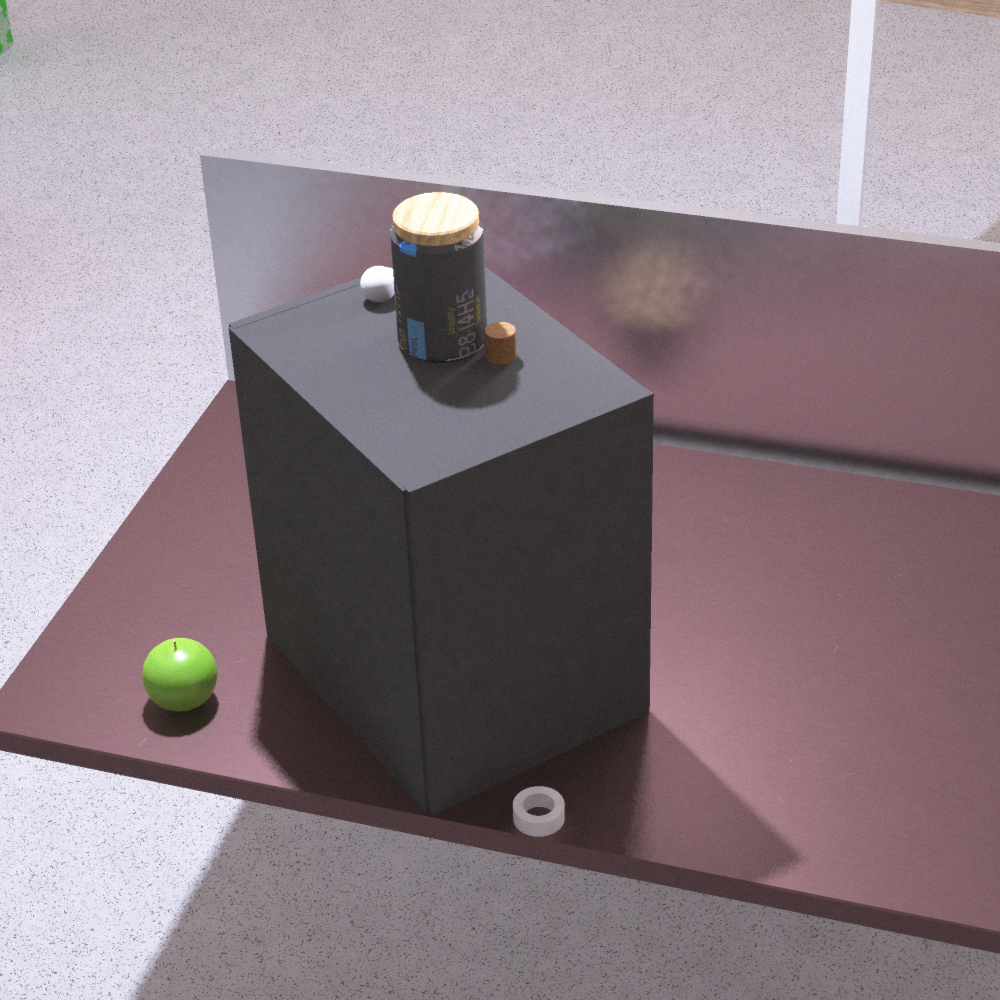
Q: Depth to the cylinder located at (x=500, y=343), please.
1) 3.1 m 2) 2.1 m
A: 2
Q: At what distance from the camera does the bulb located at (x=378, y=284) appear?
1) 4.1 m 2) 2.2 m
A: 2
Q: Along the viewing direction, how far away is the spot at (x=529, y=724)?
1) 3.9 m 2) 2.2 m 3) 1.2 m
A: 2
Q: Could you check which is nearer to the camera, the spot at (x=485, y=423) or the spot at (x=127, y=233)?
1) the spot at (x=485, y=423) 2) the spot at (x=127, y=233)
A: 1
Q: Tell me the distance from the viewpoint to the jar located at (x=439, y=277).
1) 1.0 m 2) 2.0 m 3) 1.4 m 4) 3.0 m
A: 2
